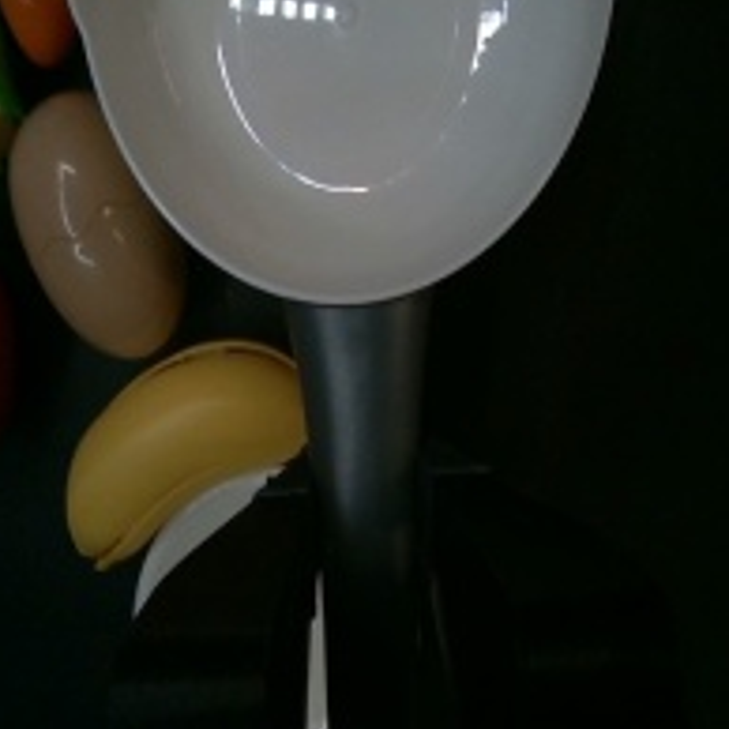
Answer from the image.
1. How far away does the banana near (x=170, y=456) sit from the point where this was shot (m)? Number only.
0.173
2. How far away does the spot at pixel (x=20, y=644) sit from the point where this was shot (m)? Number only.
0.215
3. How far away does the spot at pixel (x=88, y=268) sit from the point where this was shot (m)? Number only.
0.159
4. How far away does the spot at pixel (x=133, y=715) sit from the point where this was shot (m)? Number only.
0.068
